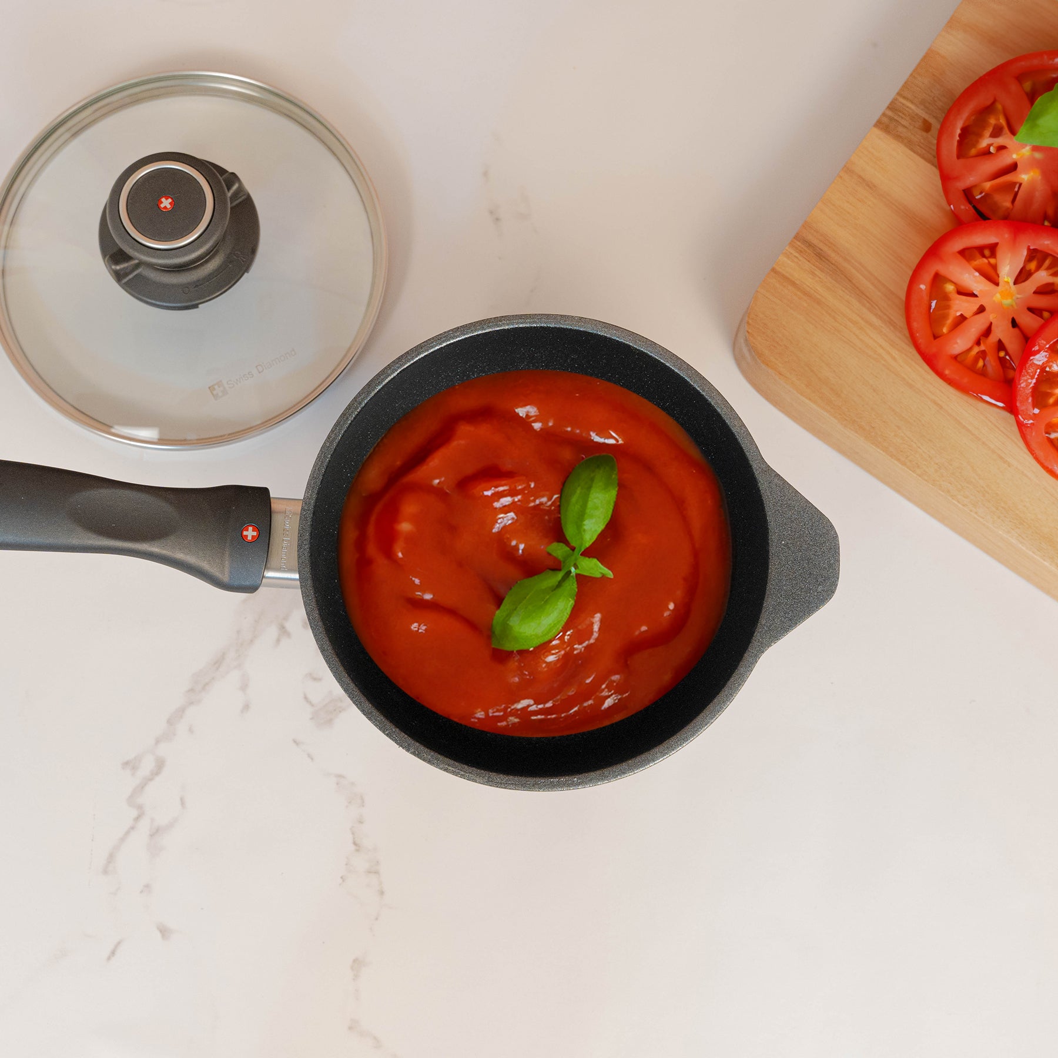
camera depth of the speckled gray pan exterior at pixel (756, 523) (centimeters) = 58
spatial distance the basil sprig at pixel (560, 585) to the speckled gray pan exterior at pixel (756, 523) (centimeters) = 10
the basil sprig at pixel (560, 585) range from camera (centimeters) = 54
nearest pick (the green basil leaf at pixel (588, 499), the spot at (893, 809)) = green basil leaf at pixel (588, 499)
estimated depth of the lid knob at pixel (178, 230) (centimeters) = 57
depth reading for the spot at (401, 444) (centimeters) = 59
